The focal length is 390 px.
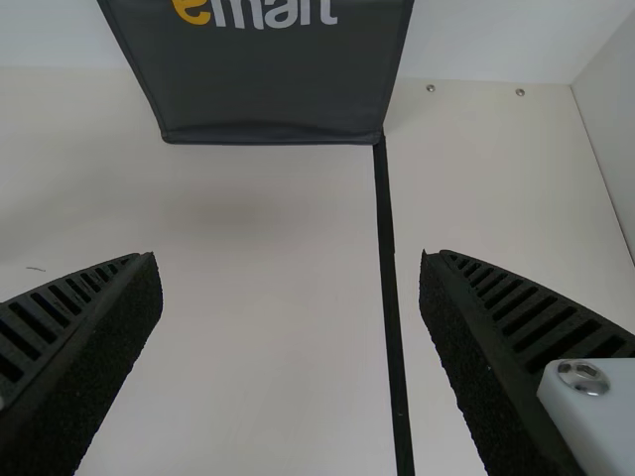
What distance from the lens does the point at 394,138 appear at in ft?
1.792

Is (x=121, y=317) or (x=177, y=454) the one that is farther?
(x=177, y=454)

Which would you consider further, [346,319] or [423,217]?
[423,217]

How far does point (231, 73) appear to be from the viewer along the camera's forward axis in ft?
1.369

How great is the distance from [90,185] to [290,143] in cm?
26.2

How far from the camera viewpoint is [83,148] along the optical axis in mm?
516

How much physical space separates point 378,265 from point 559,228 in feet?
0.800

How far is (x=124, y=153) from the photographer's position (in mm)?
516

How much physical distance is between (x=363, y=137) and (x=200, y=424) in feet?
1.300

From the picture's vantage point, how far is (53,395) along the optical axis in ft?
0.218

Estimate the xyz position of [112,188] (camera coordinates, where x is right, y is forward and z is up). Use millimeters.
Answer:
(-261, 492, 62)

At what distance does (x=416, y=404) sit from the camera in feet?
1.309

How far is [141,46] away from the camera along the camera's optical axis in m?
0.391

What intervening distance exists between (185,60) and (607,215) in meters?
0.553

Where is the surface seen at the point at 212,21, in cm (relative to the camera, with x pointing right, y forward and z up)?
(-9.7, 35.6, 19.9)

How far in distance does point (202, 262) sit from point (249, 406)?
0.168 m

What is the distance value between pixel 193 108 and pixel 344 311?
0.303m

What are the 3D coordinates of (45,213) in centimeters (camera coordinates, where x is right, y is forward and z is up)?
(-33.5, 47.2, 2.9)

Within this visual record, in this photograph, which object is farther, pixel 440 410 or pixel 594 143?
pixel 594 143

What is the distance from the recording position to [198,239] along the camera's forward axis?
18.38 inches

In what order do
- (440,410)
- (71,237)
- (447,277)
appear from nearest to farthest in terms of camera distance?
1. (447,277)
2. (440,410)
3. (71,237)

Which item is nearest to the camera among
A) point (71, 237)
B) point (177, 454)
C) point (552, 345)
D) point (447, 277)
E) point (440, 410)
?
point (552, 345)

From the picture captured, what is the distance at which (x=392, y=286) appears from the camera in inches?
17.81
